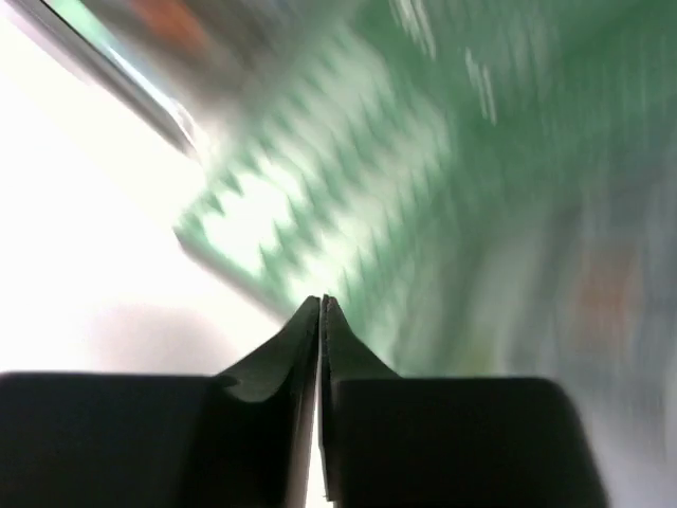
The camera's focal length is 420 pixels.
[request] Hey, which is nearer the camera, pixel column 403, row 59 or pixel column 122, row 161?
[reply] Pixel column 122, row 161
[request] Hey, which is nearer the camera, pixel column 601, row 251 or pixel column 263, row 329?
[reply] Pixel column 601, row 251
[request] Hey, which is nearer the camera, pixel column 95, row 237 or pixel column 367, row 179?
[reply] Pixel column 95, row 237
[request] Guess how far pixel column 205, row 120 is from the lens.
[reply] 0.346 m
